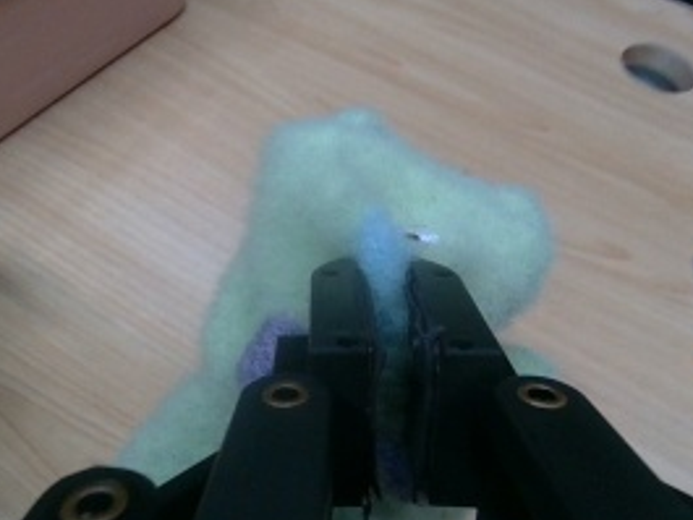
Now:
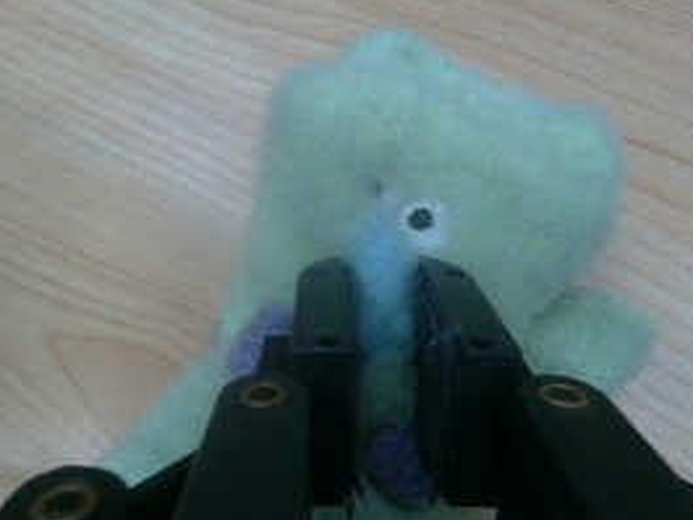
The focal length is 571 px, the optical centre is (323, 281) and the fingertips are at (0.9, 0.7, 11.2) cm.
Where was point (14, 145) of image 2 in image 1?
[80, 331]
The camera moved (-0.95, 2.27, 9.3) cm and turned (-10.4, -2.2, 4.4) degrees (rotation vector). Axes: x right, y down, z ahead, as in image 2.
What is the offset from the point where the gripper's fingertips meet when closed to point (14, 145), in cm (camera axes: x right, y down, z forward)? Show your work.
Match in image 1: (80, 331)
Lens distortion: small
With the camera's turn undone = (80, 331) rotated by (10.4, 2.2, -4.4) degrees = (107, 245)
Shift in y = 245 - 145 = 100 px
Pixels from centre = 245 - 281 = -36 px
Depth = (focal length · move down - pixels from centre · move ahead) / shift = (571 · 2.27 - (-36) · 9.3) / 100 = (1296.17 - (-334.8)) / 100 = 1630.97 / 100 = 16.3 cm
Right of the camera ≈ -8.9 cm
Down from the camera ≈ -4.0 cm
From the fingertips = (right, down, depth) - fingertips = (-8.9, -4.0, 16.3) - (0.9, 0.7, 11.2) = (-9.8, -4.7, 5.1) cm
Would the fingertips close on that exact spot? no
